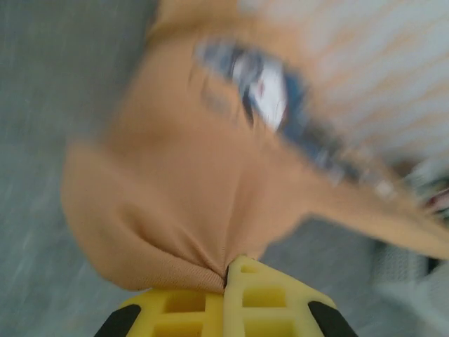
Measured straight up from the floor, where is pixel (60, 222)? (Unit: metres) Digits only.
0.000

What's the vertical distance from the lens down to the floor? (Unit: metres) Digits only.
0.387

